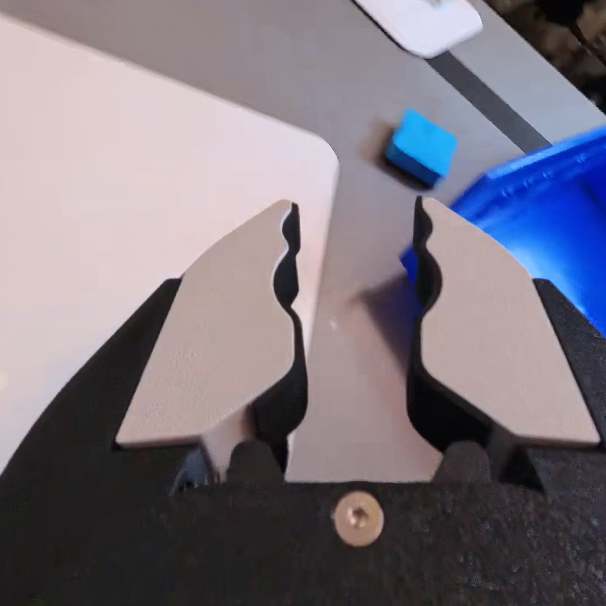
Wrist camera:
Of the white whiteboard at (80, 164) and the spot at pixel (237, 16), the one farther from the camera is the spot at pixel (237, 16).
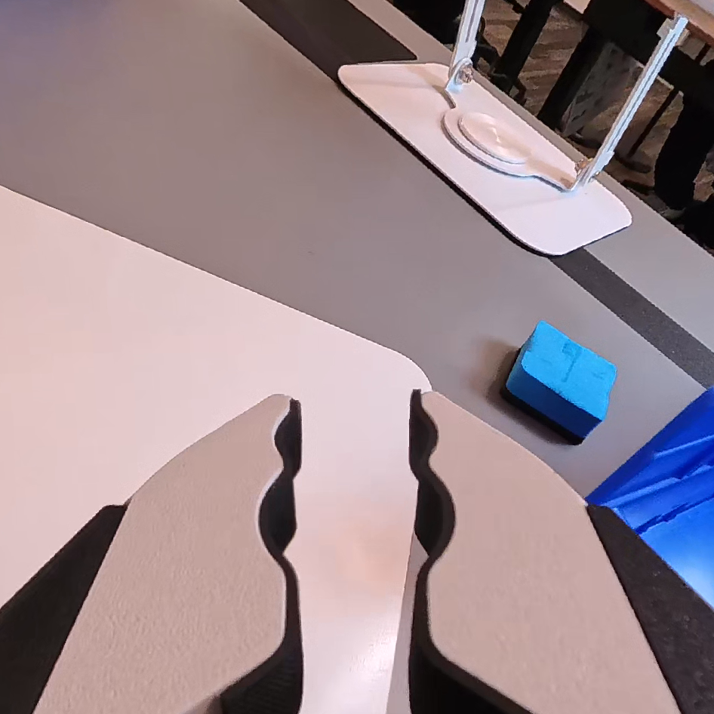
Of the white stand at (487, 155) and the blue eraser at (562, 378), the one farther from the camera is the white stand.
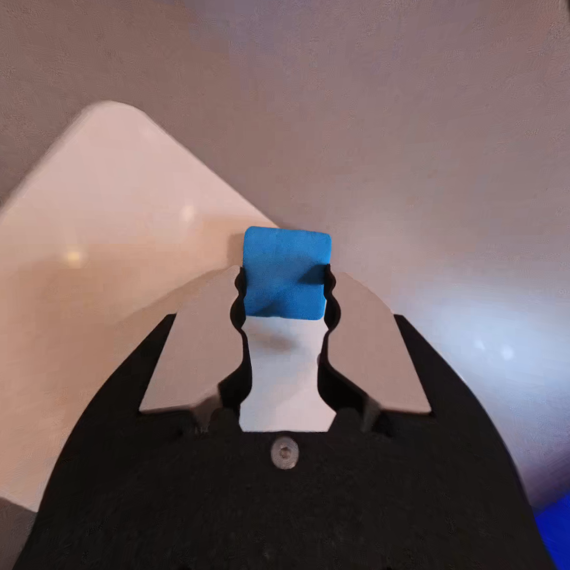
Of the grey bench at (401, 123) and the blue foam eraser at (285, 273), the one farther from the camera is the grey bench.
